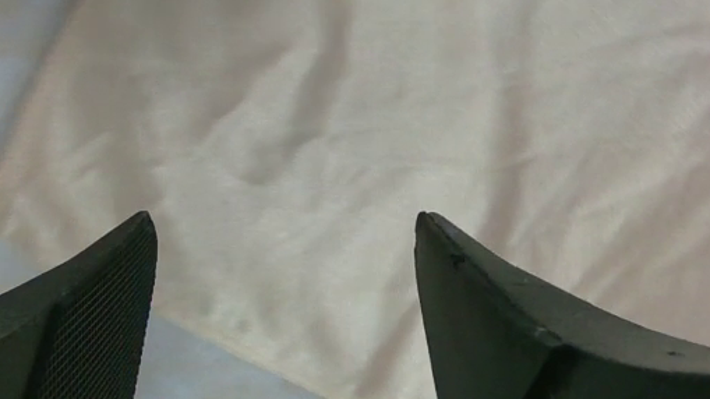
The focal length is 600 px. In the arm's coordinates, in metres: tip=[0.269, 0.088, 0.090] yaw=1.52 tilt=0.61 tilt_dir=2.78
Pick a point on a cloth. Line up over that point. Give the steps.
Cloth: at (430, 11)
Going straight down, the gripper lands at: (243, 146)
Gap right in the image ~ 0.069 m
Gap up in the image ~ 0.048 m
Image right, in the arm's axes = (cos(yaw), sin(yaw)) = (cos(1.52), sin(1.52)) = (0.051, 0.999)
Image up, in the arm's axes = (-sin(yaw), cos(yaw)) = (-0.999, 0.051)
Move = gap right * image right + gap up * image up = 0.069 * (0.051, 0.999) + 0.048 * (-0.999, 0.051) = (-0.044, 0.071) m
Goal = tip + move = (0.269, 0.088) + (-0.044, 0.071) = (0.225, 0.159) m
Distance to move = sqrt((-0.044)**2 + 0.071**2) = 0.084 m
Lined up before the move (within 0.02 m)? 0.084 >= 0.02, so no
